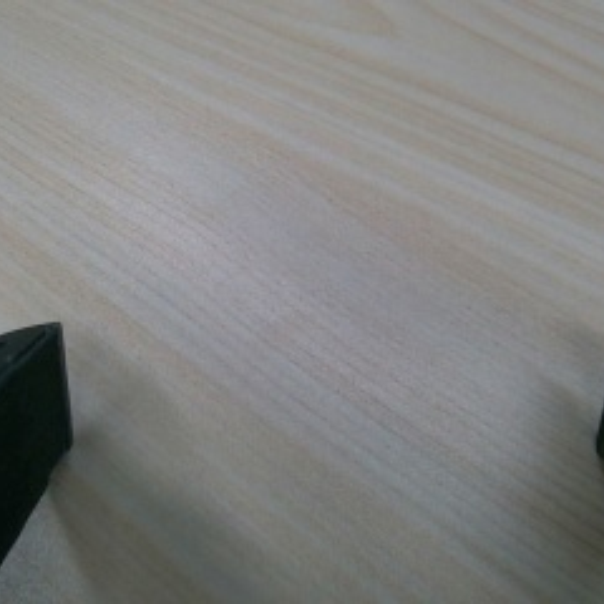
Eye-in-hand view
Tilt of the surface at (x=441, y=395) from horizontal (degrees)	0
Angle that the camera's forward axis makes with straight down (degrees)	27
